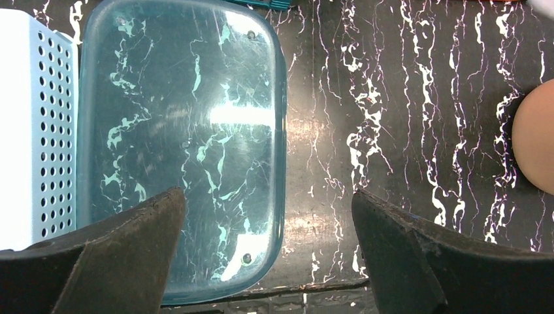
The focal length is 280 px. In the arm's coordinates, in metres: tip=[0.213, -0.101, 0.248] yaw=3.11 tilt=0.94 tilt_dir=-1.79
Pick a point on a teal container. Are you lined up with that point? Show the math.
Teal container: pixel (183, 78)
Going straight down, the gripper lands at: (227, 180)
Gap right in the picture ≈ -0.057 m
Gap up in the picture ≈ 0.131 m
Picture right, in the arm's axes = (cos(yaw), sin(yaw)) = (cos(3.11), sin(3.11)) = (-1.000, 0.032)
Picture up, in the arm's axes = (-sin(yaw), cos(yaw)) = (-0.032, -1.000)
Move = gap right × picture right + gap up × picture up = -0.057 × (-1.000, 0.032) + 0.131 × (-0.032, -1.000) = (0.053, -0.133) m
New position = tip + move = (0.213, -0.101) + (0.053, -0.133) = (0.266, -0.234) m
Distance to move = √(0.053² + (-0.133)²) = 0.143 m
Lined up (within 0.02 m)? 0.143 ≥ 0.02, so no
